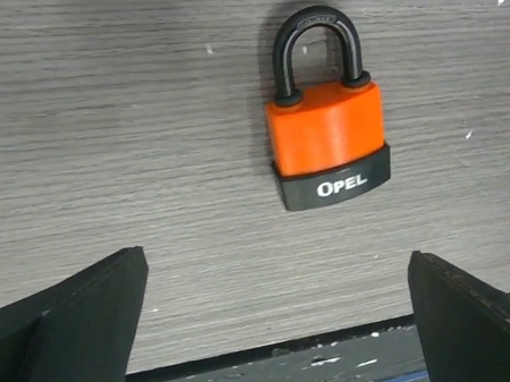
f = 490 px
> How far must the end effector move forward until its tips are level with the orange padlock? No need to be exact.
48 millimetres
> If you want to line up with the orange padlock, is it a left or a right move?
right
